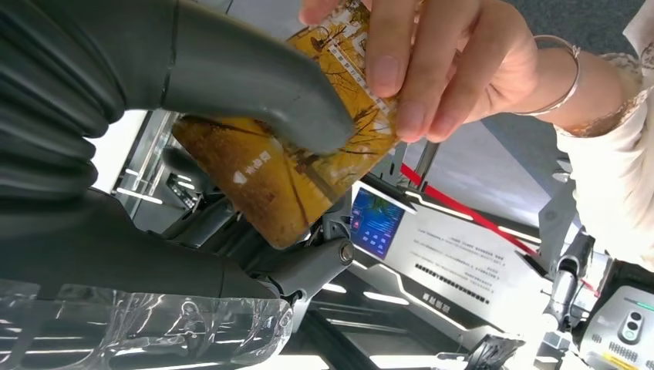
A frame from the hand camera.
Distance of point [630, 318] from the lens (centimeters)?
131.0 centimeters
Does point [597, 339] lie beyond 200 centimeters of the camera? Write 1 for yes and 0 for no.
0
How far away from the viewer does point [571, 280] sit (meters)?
1.571 meters
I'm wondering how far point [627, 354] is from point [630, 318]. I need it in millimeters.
138 millimeters
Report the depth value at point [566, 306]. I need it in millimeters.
1583 millimeters
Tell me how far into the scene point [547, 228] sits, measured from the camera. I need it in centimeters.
272.7 centimeters
